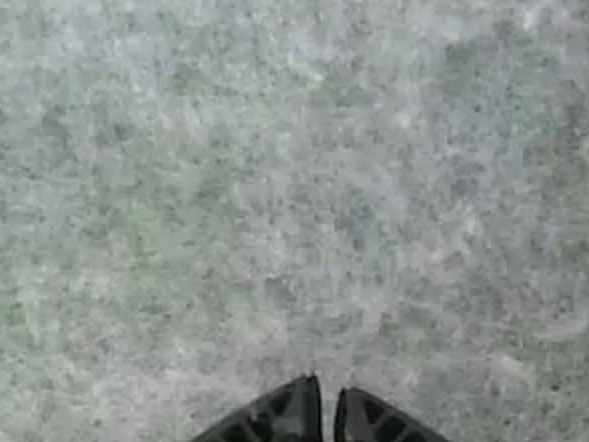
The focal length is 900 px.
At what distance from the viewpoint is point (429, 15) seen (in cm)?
14.9

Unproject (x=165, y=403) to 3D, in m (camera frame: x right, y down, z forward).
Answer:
(-0.020, 0.028, 0.140)

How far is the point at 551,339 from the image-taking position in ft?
0.457

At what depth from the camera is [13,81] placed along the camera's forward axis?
0.150 meters

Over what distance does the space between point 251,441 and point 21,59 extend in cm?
7.5

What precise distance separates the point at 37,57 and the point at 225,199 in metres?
0.037

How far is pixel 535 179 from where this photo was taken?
0.144 metres

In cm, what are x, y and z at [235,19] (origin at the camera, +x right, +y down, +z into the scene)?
(-0.9, -3.3, 15.1)

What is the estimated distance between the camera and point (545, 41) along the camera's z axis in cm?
14.8

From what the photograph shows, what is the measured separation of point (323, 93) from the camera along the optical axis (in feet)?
0.485

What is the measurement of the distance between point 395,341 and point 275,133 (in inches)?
1.52

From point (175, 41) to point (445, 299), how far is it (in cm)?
6.0

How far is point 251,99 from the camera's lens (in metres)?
0.148

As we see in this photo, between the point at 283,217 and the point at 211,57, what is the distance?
2.9cm

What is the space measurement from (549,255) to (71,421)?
0.258 ft

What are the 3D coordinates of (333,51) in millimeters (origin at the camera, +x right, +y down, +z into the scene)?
(6, -28, 149)

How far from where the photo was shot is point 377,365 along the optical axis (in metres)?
0.140

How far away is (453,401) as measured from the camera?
0.138m
